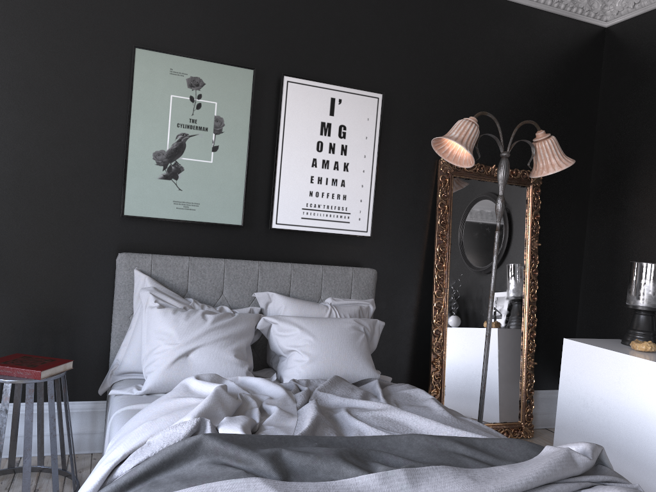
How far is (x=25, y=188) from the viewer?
3.43 meters

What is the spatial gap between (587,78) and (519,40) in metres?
0.77

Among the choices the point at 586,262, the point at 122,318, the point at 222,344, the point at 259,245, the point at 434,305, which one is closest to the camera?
the point at 222,344

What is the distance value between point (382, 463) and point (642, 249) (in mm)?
3450

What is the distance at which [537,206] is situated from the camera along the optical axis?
4.72 metres

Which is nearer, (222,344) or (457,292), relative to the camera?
(222,344)

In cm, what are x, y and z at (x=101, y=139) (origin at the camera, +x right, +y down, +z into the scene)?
(-142, -74, 357)

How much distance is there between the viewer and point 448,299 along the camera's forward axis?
4395 mm

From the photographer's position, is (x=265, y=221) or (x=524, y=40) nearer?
(x=265, y=221)

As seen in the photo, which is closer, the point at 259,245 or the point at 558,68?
the point at 259,245

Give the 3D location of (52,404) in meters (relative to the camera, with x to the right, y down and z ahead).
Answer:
(-1.41, 0.75, 2.90)

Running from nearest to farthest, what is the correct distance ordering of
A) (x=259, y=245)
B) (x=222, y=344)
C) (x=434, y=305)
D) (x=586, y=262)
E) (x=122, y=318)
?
(x=222, y=344) < (x=122, y=318) < (x=259, y=245) < (x=434, y=305) < (x=586, y=262)

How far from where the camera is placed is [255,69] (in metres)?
3.83

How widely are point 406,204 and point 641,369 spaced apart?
195 cm

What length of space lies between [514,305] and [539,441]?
111 cm

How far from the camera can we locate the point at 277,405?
2.59 metres

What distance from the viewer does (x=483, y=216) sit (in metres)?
4.55

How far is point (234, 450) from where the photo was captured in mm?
1839

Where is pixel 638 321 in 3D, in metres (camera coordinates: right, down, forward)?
(2.29, 0.48, 4.19)

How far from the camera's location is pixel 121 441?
7.34ft

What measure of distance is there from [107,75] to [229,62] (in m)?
0.78

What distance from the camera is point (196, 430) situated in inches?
84.9

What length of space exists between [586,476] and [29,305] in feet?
10.3
